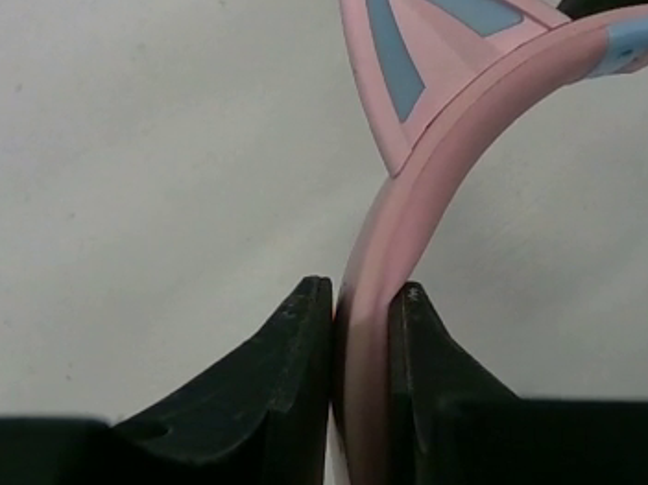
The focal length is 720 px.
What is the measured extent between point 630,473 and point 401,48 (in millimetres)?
120

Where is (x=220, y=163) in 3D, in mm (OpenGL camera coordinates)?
(-59, 46, -425)

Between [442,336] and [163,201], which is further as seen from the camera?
[163,201]

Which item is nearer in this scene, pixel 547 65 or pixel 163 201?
pixel 547 65

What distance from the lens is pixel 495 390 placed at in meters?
0.088

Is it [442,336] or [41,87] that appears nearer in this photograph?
[442,336]

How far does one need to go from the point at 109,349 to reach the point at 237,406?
12.74 inches

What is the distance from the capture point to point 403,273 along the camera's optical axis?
0.436ft

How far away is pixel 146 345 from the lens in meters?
0.391

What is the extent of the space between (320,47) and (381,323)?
13.78 inches

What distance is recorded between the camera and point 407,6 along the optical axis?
14.4 cm

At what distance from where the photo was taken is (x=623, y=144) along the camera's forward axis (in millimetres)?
435

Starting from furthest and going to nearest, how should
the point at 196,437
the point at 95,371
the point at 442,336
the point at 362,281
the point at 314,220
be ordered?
1. the point at 314,220
2. the point at 95,371
3. the point at 362,281
4. the point at 442,336
5. the point at 196,437

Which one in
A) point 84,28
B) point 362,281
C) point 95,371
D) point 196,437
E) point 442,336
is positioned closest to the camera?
point 196,437

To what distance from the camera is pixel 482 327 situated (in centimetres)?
39.7

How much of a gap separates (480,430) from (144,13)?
464 millimetres

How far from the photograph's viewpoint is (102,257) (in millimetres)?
406

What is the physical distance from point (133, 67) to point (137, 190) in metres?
0.081

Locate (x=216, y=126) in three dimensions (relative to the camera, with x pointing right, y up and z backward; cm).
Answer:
(-6.3, 6.9, -43.2)

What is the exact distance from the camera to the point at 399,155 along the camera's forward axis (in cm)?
13.6

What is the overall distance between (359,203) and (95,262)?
0.489 ft

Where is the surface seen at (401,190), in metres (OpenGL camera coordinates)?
(0.015, 0.010, -0.134)

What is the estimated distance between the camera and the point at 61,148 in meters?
0.426
